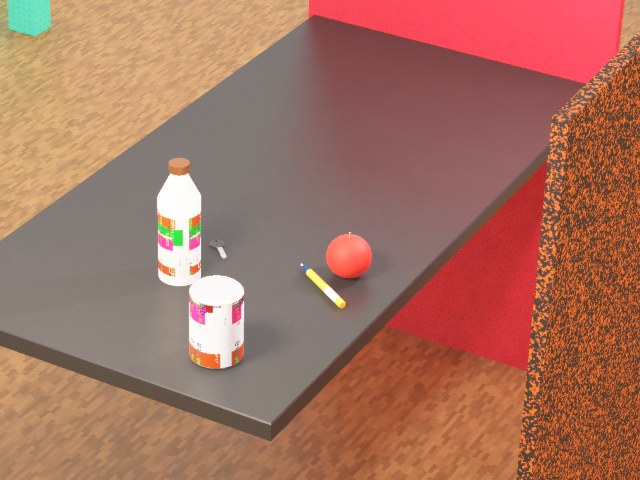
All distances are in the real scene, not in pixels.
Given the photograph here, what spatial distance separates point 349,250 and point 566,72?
807mm

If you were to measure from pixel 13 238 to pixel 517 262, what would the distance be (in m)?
1.127

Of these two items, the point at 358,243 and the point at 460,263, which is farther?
the point at 460,263

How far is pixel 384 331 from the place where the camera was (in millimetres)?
4034

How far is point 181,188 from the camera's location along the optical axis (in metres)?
2.898

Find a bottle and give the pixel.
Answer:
(179, 227)

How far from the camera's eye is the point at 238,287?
275.9 centimetres

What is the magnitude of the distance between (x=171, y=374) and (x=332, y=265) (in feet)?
1.096

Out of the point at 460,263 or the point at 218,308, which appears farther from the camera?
the point at 460,263

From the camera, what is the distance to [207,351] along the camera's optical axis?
9.071ft

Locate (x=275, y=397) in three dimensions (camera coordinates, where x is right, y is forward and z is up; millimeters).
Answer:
(-60, 2730, -211)

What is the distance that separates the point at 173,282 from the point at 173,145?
1.426 ft

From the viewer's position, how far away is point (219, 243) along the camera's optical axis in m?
3.066

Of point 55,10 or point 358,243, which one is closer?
point 358,243

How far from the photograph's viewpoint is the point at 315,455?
12.056 ft

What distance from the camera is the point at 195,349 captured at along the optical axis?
2.776 meters

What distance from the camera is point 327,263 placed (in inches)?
119.39

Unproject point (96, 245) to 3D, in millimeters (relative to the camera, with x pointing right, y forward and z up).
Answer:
(-335, 3057, -8)
